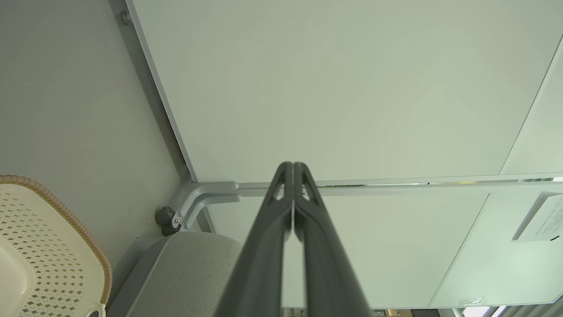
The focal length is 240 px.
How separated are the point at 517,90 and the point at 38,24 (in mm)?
1192

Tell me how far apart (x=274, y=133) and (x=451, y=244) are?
0.977 m

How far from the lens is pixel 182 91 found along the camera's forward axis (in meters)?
0.732

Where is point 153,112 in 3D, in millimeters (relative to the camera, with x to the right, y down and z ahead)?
(-431, -155, 804)

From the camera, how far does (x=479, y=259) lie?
111.8 centimetres

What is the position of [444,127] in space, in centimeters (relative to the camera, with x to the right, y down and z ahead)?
(52.3, -9.8, 74.4)

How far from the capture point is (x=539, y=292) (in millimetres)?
1277

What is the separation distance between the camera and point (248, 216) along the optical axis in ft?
3.384

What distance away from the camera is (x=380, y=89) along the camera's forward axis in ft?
2.260

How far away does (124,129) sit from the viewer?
2.223 ft

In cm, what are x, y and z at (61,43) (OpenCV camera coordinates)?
(-47.2, -24.7, 49.4)

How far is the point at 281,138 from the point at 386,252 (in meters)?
0.783

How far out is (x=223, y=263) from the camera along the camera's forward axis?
0.626 m

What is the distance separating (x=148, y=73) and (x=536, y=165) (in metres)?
1.377

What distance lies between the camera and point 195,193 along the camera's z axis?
3.037 feet

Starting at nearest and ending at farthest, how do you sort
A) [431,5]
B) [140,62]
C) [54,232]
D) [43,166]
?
[54,232] → [43,166] → [431,5] → [140,62]

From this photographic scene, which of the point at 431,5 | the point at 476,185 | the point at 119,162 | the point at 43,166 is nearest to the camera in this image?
the point at 43,166

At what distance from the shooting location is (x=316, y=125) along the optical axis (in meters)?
0.771

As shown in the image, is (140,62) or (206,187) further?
(206,187)

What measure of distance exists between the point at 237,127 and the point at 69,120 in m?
0.425

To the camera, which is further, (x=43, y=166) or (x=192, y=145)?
(x=192, y=145)

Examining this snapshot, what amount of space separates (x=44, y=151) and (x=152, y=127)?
35.1 centimetres

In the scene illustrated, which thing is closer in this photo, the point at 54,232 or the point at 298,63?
the point at 54,232
